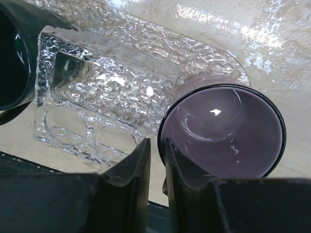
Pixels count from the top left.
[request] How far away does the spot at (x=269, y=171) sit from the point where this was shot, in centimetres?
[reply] Approximately 13.7 centimetres.
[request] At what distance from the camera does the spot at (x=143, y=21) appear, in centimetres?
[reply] Approximately 19.7 centimetres.
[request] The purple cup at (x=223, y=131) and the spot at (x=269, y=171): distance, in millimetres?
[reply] Approximately 61 millimetres.
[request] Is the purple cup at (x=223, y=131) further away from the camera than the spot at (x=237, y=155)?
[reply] Yes.
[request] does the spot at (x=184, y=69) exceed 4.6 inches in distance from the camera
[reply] Yes.
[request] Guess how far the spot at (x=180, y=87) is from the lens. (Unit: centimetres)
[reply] Approximately 20.4 centimetres.
